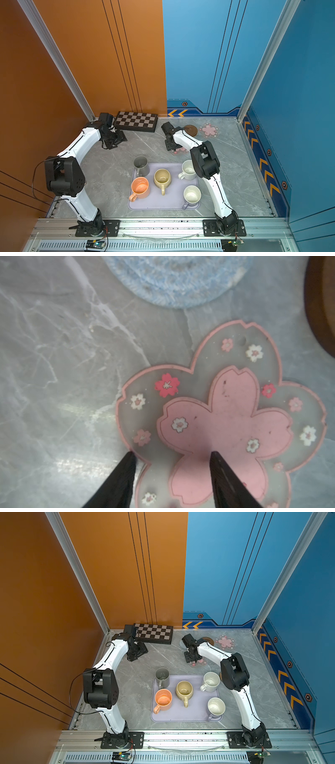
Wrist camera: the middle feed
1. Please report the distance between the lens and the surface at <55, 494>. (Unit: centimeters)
10.0 cm
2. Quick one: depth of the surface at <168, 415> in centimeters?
9.8 cm
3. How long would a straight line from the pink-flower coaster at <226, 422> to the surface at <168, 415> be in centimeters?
4.3 cm
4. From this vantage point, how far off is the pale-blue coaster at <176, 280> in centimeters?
8.4 cm
